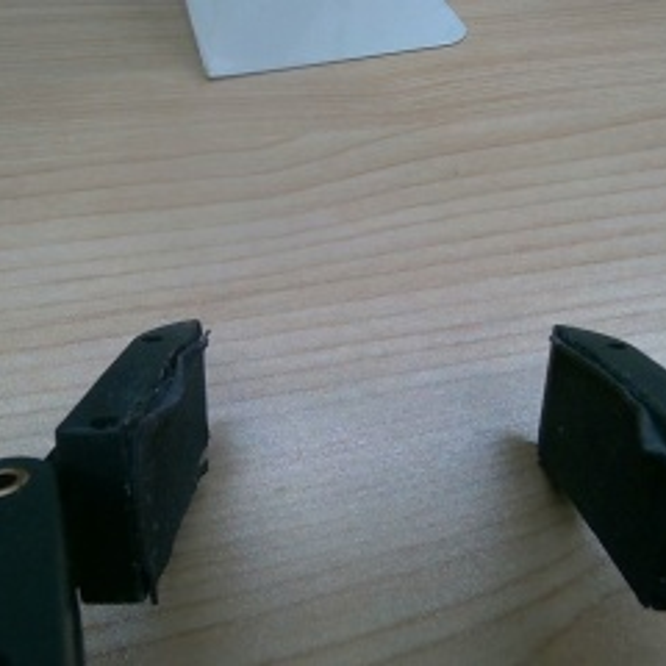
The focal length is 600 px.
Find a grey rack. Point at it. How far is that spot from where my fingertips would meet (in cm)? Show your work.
Where the fingertips would meet: at (371, 368), depth ≈ 11.2 cm
Grey rack: at (326, 31), depth ≈ 18.7 cm
Forward = object depth - fingertip depth = 18.7 - 11.2 = 7.5 cm
Right of the fingertips ≈ -0.7 cm
Down from the fingertips ≈ -10.1 cm
Straight-line distance = √(forward² + right² + down²) = √(7.5² + (-0.7)² + (-10.1)²) = 12.6 cm
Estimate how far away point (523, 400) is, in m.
0.113
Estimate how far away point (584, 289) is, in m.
0.129
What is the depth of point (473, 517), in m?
0.101
